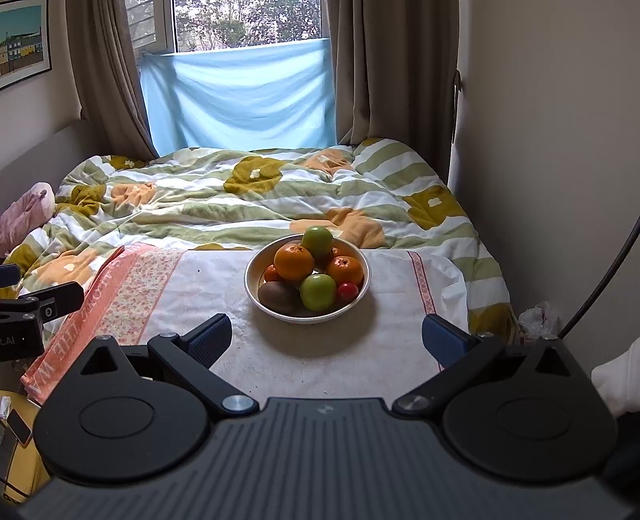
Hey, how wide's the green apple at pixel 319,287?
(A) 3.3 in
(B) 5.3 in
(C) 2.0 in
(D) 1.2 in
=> C
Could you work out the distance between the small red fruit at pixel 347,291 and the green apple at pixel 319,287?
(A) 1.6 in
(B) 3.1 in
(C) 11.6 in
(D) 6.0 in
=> A
